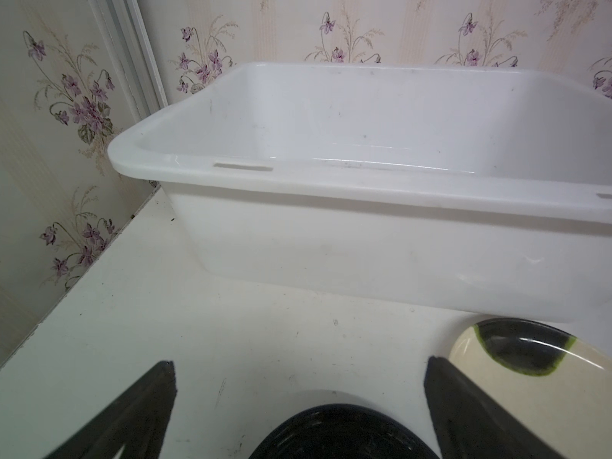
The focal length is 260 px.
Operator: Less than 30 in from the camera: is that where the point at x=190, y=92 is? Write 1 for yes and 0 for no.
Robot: 1
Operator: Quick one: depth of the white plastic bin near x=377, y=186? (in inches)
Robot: 5.6 in
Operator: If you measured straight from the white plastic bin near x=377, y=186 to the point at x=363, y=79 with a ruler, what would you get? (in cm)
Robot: 30.3 cm
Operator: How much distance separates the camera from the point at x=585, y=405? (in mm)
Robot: 194 mm
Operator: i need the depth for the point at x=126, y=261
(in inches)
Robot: 11.6 in
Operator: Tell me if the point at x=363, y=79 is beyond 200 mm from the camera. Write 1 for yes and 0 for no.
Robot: 1
